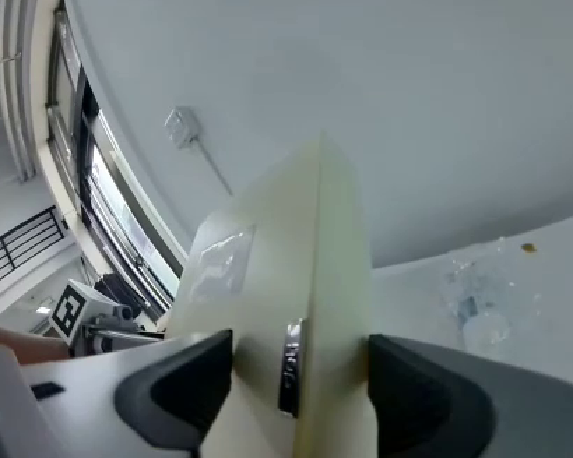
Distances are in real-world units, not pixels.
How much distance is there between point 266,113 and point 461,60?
0.366 m

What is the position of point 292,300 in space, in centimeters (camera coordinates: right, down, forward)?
(0.2, 3.1, 8.7)

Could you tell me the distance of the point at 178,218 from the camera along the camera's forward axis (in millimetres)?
711

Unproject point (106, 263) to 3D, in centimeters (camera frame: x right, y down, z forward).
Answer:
(-306.3, 57.8, 299.6)

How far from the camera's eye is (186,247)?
2.482ft

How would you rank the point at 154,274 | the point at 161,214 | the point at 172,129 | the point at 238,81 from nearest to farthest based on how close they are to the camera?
the point at 238,81 → the point at 172,129 → the point at 161,214 → the point at 154,274

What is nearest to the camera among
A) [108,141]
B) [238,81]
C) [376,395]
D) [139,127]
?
[376,395]

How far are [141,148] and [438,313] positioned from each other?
0.903 m

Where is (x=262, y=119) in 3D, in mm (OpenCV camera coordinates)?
(-54, -233, 420)

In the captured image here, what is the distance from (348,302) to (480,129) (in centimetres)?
36.2

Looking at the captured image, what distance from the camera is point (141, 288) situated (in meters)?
2.567

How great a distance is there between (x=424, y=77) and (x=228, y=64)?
0.392 metres

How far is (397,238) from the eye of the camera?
38.8 centimetres

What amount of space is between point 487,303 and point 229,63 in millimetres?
587

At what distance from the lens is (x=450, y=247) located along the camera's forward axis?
339mm

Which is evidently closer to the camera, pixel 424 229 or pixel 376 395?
pixel 376 395

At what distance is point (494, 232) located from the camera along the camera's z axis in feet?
0.938

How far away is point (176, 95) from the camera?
494 mm

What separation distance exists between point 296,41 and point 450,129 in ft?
1.012

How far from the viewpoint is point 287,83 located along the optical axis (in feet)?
1.173

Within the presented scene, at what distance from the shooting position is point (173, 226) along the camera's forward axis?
2.408 ft

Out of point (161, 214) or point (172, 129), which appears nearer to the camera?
point (172, 129)

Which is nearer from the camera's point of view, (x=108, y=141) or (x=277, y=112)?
(x=277, y=112)
